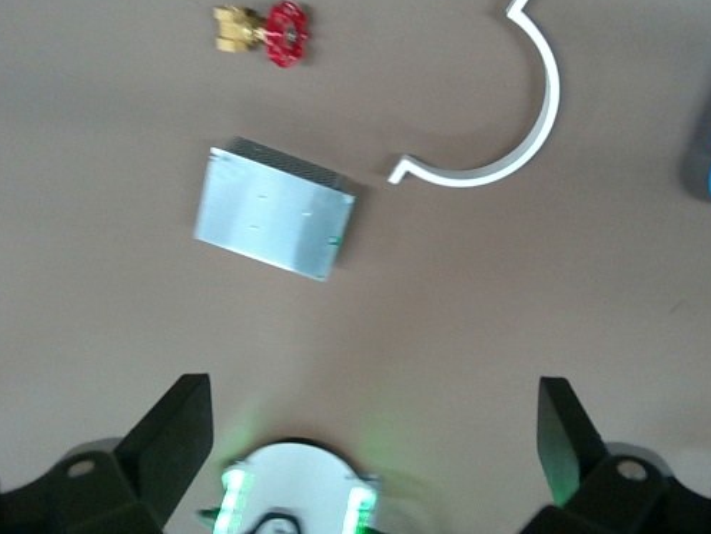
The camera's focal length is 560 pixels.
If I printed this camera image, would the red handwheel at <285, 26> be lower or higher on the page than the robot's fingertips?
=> Higher
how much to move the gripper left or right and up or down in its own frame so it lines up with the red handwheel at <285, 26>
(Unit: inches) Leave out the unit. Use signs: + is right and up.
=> [-3.4, 6.7]
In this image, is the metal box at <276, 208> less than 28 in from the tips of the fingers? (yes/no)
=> Yes
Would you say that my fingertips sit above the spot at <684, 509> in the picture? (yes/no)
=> Yes
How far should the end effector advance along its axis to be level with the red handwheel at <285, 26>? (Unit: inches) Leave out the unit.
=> 11.2
